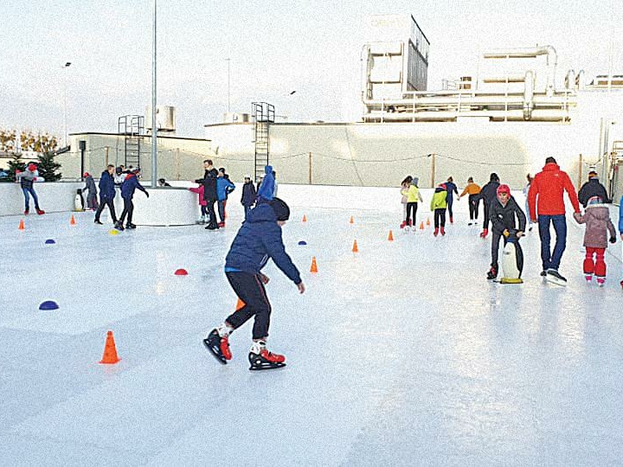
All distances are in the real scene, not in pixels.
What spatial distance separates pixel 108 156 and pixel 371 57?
16452mm

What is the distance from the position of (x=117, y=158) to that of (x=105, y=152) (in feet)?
2.64

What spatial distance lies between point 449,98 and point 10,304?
3111 cm

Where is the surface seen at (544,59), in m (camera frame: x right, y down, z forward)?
(13.34, -9.97, 36.48)

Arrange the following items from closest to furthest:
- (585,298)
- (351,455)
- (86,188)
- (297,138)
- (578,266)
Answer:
(351,455) < (585,298) < (578,266) < (86,188) < (297,138)

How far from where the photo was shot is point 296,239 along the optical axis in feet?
51.0

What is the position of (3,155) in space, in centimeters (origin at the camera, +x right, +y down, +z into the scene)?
(-2310, -589, 4953)

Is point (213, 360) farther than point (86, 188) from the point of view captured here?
No

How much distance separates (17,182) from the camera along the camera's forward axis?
74.3ft

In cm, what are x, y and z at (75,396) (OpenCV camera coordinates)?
(-161, 112, 450)

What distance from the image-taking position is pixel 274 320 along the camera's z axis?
271 inches

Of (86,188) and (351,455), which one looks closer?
(351,455)

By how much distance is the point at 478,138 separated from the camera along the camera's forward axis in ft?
106

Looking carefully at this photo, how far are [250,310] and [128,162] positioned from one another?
35.2m

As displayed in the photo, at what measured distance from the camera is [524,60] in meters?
37.1

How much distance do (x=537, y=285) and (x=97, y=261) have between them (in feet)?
23.8

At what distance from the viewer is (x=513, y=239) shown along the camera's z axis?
30.3 feet

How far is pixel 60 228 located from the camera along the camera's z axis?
17382 mm

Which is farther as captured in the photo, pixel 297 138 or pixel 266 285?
pixel 297 138

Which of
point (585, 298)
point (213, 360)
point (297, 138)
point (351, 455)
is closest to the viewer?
point (351, 455)

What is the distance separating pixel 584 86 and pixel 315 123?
14.6 metres

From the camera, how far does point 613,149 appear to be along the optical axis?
67.3 ft

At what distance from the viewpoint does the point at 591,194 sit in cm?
1329
